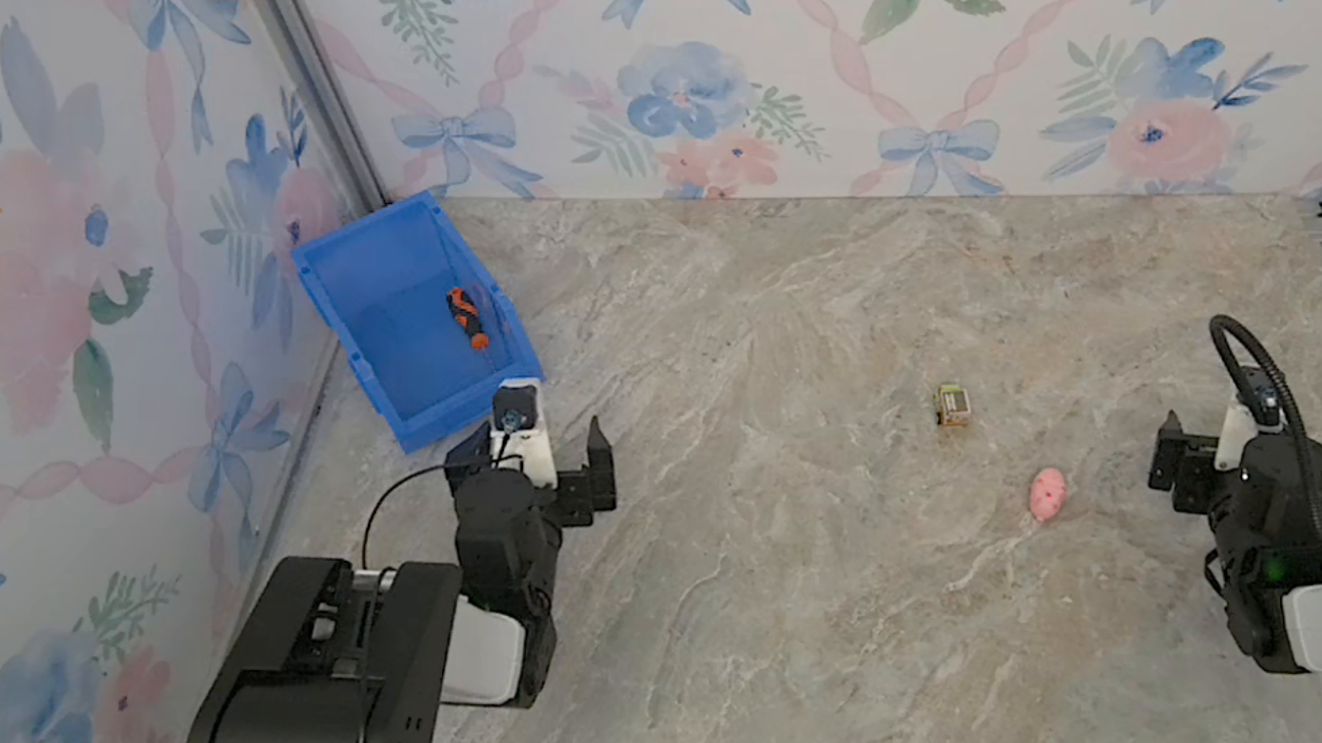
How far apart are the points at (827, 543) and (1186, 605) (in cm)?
32.9
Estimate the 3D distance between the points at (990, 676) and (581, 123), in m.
0.743
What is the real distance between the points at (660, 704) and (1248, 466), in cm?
51.5
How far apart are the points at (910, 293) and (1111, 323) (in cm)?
22.4
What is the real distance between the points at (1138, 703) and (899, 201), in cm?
61.9
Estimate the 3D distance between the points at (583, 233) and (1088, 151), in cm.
61.1
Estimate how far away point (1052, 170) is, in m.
1.228
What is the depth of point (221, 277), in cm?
95.5
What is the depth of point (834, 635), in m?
0.899
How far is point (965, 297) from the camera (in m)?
1.136
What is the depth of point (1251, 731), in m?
0.847
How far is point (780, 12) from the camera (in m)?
1.063
